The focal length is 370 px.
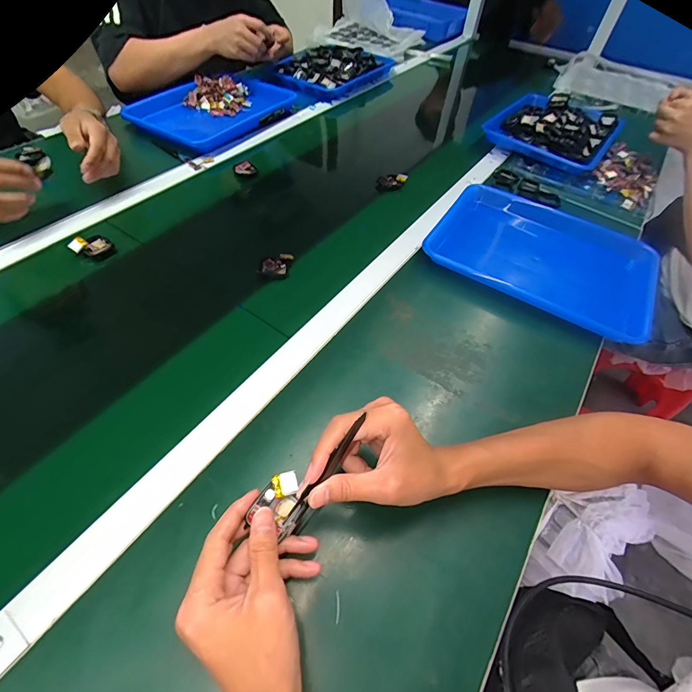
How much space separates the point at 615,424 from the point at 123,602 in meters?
0.48

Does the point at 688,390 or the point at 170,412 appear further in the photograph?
the point at 688,390

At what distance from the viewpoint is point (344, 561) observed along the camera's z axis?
1.084ft

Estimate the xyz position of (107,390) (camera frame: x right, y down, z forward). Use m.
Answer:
(-0.573, 0.106, 0.882)

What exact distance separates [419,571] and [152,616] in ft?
0.74

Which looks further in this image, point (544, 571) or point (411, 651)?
point (544, 571)

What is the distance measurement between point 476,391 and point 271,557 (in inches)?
11.55

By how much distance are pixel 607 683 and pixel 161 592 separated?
0.47m

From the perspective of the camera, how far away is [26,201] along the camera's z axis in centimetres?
53.1

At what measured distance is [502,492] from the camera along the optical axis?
37.1cm

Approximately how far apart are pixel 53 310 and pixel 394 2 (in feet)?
5.02

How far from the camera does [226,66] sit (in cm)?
110.2

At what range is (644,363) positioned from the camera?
899 millimetres

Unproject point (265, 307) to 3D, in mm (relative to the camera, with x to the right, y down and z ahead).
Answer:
(-112, -54, 513)

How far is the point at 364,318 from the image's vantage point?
1.609ft

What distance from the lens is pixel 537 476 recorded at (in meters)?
0.35

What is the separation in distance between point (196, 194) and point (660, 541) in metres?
1.42

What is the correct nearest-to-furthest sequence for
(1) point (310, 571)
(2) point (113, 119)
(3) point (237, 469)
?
(1) point (310, 571), (3) point (237, 469), (2) point (113, 119)

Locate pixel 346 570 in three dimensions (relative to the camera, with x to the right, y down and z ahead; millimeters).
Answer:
(1, 199, 327)

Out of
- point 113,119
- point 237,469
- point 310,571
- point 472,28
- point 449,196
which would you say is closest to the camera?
point 310,571

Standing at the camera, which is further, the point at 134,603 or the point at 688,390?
the point at 688,390

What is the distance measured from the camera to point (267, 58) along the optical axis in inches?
35.06

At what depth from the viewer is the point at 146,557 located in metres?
0.32
